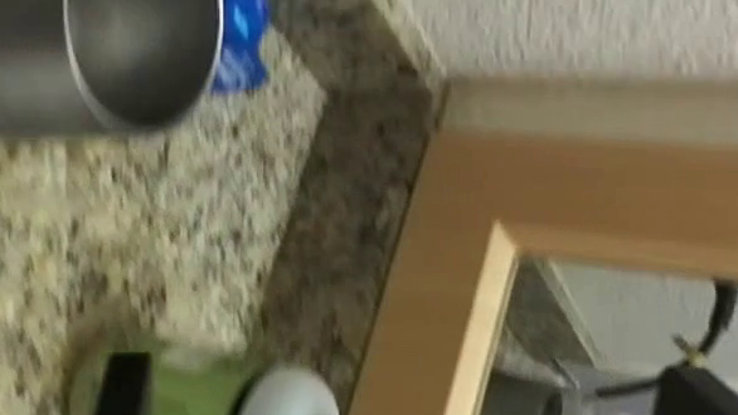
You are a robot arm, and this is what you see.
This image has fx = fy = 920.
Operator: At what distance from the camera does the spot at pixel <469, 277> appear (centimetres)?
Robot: 54.0 cm.
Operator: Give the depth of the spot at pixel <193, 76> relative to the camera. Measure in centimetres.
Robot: 36.6 cm.
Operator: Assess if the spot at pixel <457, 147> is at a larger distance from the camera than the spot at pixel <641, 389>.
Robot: No.
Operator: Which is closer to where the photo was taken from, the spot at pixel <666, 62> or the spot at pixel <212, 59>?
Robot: The spot at pixel <212, 59>.
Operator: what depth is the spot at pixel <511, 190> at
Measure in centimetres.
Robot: 55.5 cm.
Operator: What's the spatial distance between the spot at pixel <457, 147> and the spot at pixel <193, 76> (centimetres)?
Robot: 24.6 cm.
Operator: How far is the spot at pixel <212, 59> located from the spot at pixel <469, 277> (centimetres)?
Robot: 23.3 cm.
